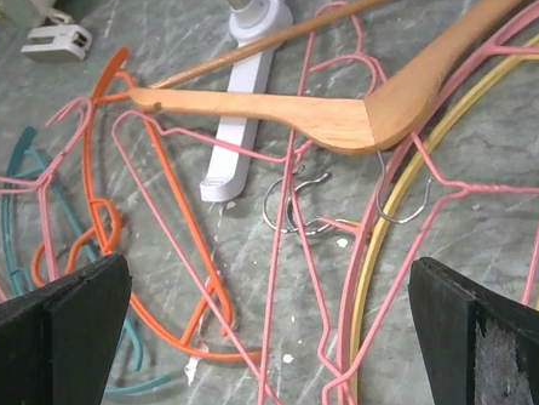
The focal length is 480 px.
How far does the metal hook @ (x=380, y=182) sit to either side of the jaws (cm)?
Answer: right 7
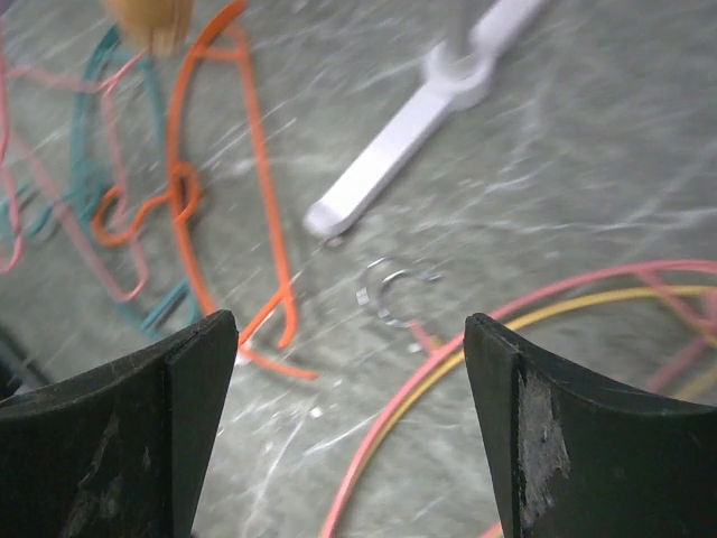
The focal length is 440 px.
How far does the metal hook @ (x=424, y=275) sit to either side of the jaws (cm)?
Answer: right 5
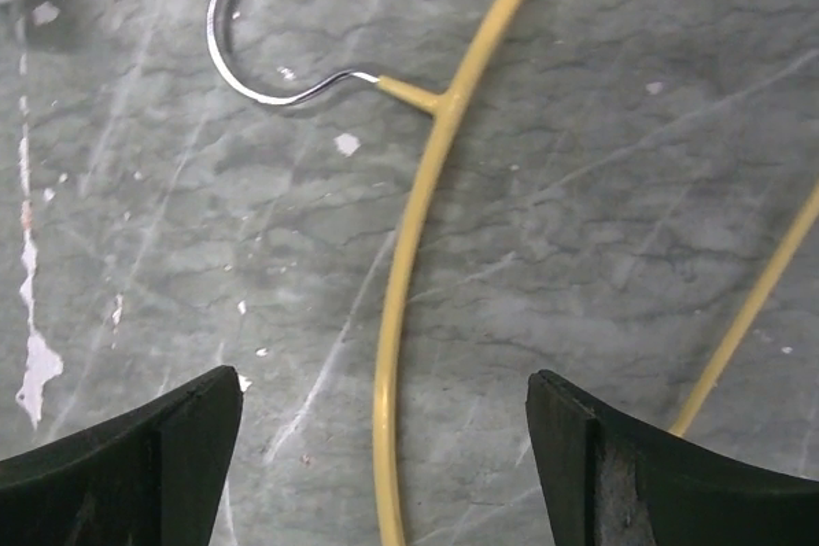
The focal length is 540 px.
How far does the metal hook sit to either side of the jaws (cm)?
Answer: left 5
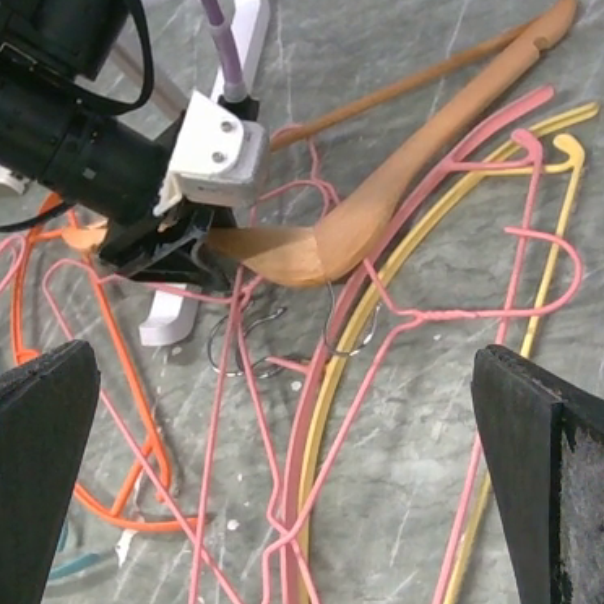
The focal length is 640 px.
How far does the metal hook @ (x=369, y=336) sit to either side of the jaws (cm)?
Answer: right 4
